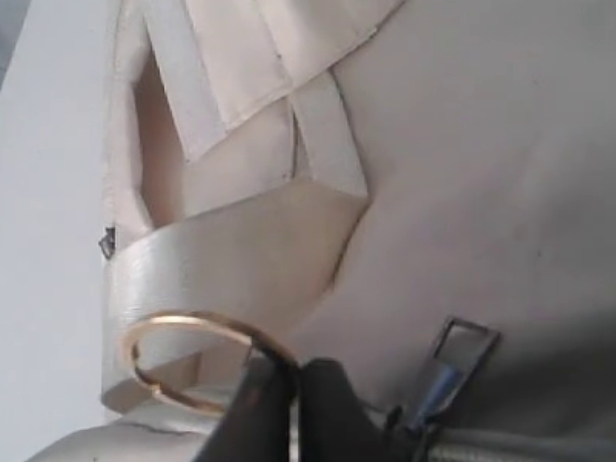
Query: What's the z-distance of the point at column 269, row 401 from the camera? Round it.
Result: Roughly 4 in.
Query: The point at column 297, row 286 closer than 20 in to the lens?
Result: Yep
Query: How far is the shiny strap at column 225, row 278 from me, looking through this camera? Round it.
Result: 9 in or so.
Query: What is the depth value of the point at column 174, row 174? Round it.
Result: 13 in, roughly.
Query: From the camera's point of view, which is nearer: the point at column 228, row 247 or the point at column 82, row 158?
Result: Going with the point at column 228, row 247.
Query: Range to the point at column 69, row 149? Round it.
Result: About 21 in from the camera.
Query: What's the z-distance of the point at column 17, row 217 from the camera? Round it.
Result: I'd say 22 in.
